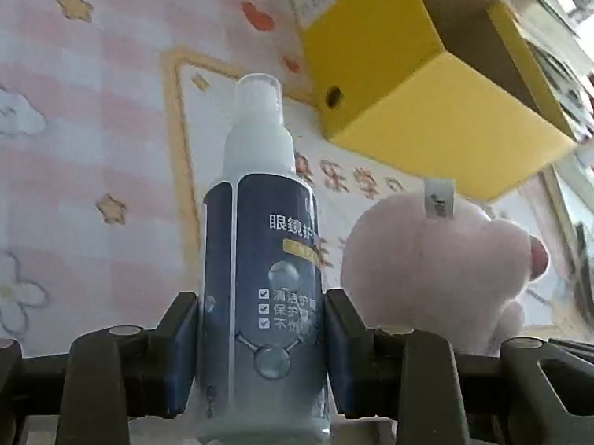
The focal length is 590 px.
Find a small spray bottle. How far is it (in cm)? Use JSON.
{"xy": [262, 335], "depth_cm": 12.5}
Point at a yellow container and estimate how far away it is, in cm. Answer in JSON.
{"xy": [428, 79], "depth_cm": 40.2}
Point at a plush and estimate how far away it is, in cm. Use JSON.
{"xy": [454, 274], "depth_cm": 20.0}
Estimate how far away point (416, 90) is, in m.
0.409
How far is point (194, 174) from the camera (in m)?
0.342
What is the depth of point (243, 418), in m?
0.115
